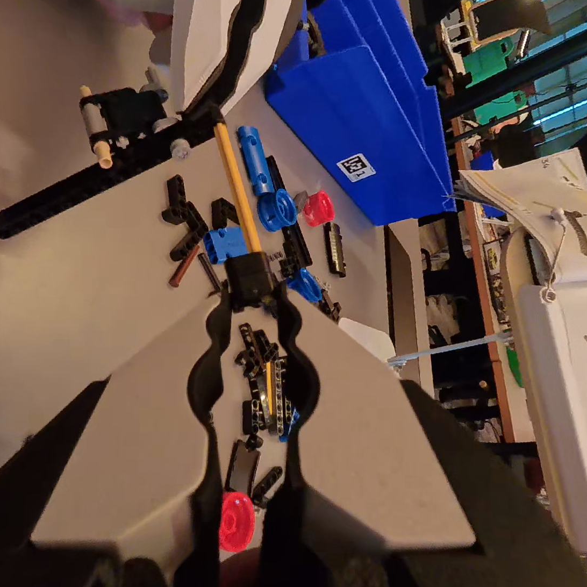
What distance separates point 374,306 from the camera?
1.808ft

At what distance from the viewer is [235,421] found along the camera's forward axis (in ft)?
0.903

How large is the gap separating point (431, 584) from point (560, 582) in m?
0.018

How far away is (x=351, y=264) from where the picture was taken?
52.2cm

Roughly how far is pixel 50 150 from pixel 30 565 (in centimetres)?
20.9

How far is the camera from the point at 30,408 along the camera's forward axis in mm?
168

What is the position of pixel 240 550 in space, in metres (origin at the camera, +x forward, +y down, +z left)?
(0.219, 0.140, 0.030)

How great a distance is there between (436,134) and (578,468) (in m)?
0.465

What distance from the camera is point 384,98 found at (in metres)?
0.422

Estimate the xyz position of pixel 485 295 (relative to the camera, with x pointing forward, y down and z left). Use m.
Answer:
(1.875, 0.027, -0.777)

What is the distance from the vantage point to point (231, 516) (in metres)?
0.230

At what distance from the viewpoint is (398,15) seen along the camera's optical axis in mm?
573

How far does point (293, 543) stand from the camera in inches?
9.40

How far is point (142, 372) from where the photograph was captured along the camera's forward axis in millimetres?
91

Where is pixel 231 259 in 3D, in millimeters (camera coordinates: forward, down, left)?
(146, -10, 22)
